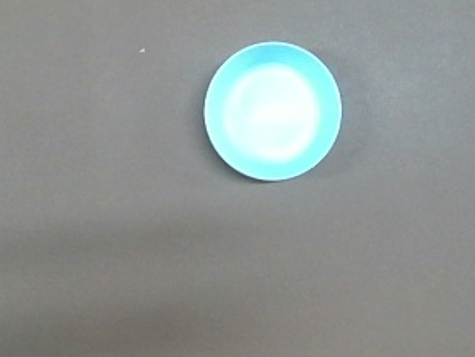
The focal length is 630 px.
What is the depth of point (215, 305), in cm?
61.7
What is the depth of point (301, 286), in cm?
61.3
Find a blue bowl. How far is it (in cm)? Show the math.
Position in the image: (272, 111)
Endpoints: (204, 112), (342, 112)
Size in the image = 342 - 204 = 138 px
Real size ≈ 12.6 cm
Depth = focal length × real size / size in the image = 630 × 12.6 / 138 = 57.5 cm
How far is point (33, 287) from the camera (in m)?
0.62
